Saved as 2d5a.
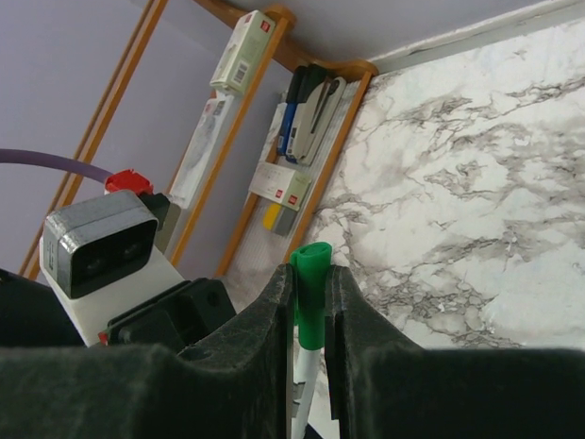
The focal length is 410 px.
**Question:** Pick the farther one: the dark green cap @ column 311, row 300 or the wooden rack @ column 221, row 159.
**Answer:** wooden rack

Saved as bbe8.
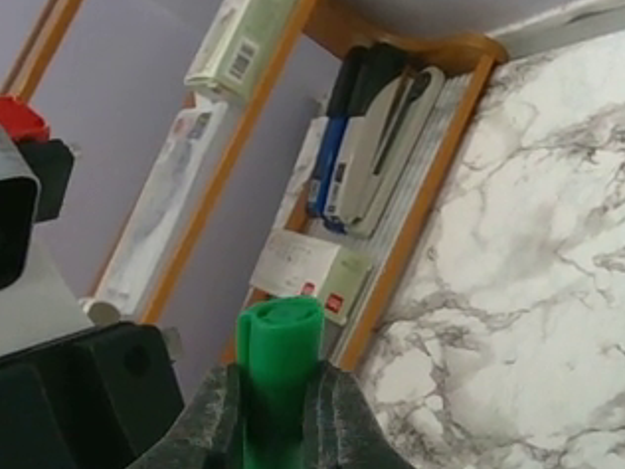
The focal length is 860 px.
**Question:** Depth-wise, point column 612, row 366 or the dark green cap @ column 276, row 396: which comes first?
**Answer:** dark green cap @ column 276, row 396

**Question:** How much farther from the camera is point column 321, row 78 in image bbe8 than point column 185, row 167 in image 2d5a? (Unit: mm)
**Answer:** 205

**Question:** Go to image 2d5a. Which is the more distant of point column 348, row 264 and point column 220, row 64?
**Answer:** point column 220, row 64

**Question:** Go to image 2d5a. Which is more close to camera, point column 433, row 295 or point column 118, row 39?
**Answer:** point column 433, row 295

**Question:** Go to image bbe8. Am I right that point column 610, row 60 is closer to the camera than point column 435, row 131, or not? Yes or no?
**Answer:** yes

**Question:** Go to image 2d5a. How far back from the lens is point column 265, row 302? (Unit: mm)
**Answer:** 106

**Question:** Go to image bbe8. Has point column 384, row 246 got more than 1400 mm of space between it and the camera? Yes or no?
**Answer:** no

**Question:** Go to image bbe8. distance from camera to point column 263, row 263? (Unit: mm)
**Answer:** 726

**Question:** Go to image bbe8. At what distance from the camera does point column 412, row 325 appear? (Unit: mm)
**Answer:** 601

